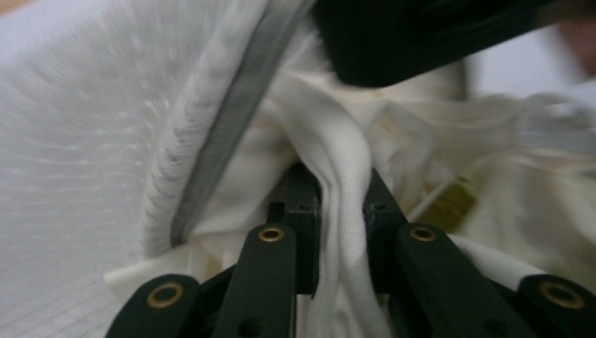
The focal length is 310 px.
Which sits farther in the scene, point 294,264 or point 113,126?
point 113,126

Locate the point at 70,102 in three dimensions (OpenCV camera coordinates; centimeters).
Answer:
(-16.4, -4.9, 21.9)

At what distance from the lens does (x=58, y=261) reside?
0.520ft

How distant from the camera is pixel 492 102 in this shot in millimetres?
126

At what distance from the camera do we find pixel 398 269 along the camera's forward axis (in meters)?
0.072

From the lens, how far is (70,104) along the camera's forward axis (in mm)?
217

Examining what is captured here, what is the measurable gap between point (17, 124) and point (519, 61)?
367 millimetres

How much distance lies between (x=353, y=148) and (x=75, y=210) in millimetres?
171

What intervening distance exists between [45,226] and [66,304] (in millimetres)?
50

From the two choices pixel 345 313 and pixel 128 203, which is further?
pixel 128 203

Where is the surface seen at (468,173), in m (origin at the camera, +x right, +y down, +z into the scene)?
(0.067, 0.002, 0.119)

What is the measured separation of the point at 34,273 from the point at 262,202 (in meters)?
0.139

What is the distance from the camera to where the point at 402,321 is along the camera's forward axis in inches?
2.65

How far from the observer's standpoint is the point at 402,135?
12.3 centimetres

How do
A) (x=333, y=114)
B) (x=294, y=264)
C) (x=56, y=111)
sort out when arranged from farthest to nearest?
1. (x=56, y=111)
2. (x=333, y=114)
3. (x=294, y=264)

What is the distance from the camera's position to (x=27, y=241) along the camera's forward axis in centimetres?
16.5

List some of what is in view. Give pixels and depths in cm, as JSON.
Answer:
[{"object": "white garment", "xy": [345, 204], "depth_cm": 8.1}]

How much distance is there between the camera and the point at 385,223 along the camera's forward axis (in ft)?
0.248
